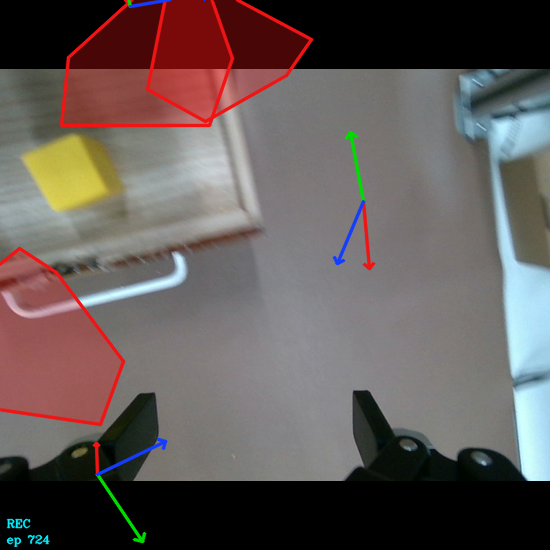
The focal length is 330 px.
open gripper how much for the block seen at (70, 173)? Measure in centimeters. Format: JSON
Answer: {"result_cm": 6.5}
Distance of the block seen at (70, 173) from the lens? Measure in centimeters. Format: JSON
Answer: {"result_cm": 27.3}
